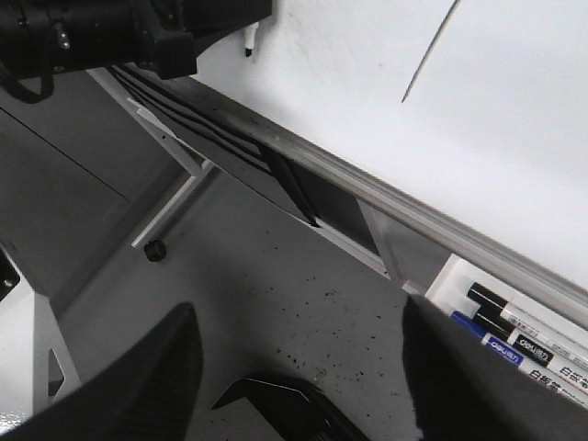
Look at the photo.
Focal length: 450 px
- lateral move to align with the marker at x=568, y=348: 21cm to the right
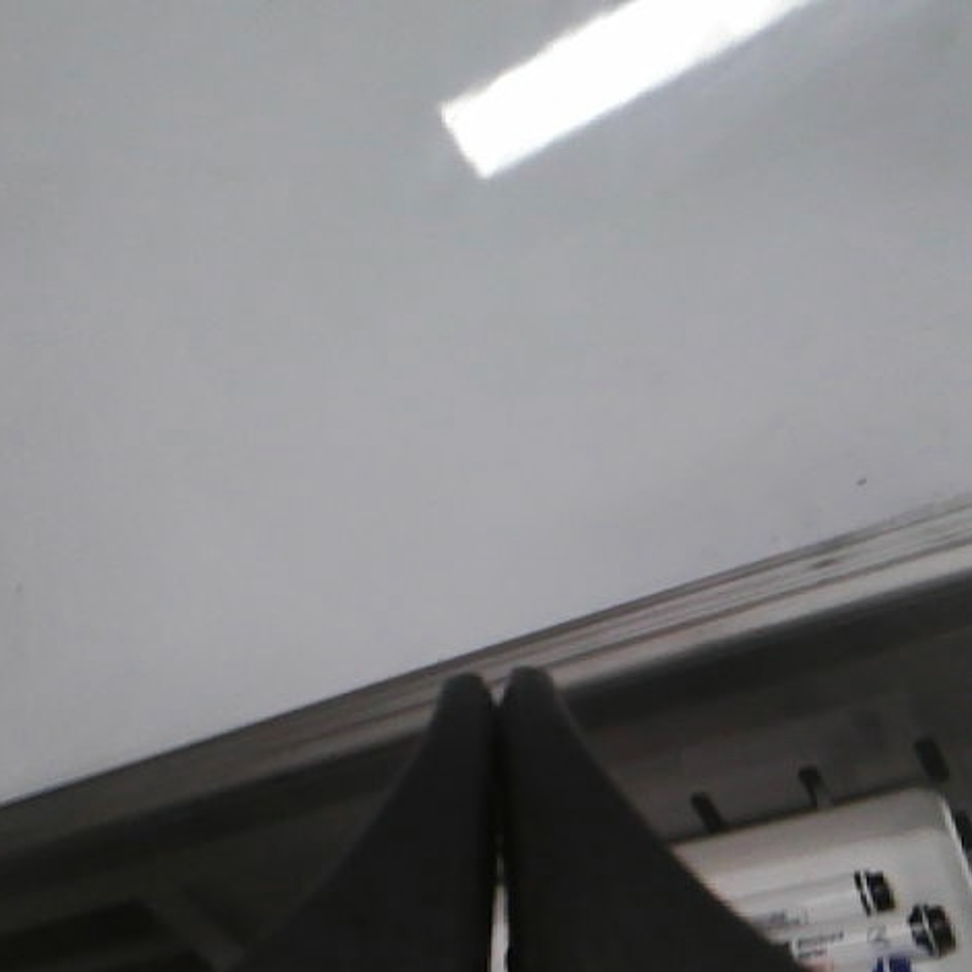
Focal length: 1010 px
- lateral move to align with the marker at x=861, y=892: 13cm to the right
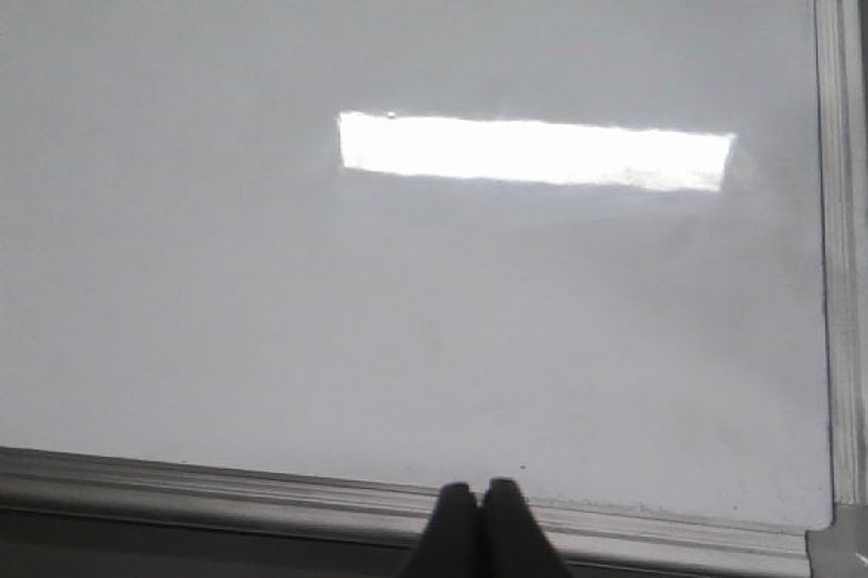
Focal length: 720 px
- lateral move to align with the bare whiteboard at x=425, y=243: 2cm to the left
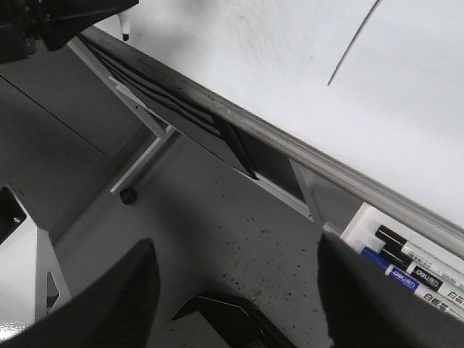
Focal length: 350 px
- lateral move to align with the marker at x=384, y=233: 17cm to the right
